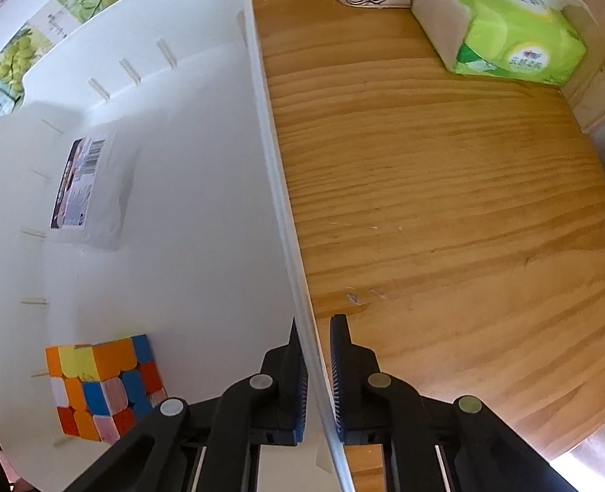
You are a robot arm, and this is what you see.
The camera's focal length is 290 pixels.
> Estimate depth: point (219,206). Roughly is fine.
~18 centimeters
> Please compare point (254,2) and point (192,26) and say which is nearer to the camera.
point (192,26)
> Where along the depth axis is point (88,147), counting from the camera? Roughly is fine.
~20 centimeters
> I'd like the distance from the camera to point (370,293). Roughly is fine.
~18 centimeters
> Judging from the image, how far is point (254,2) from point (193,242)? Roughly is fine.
~27 centimeters
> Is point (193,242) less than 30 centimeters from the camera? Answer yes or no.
yes
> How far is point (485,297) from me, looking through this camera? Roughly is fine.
~17 centimeters
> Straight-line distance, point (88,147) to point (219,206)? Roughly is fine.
~15 centimeters
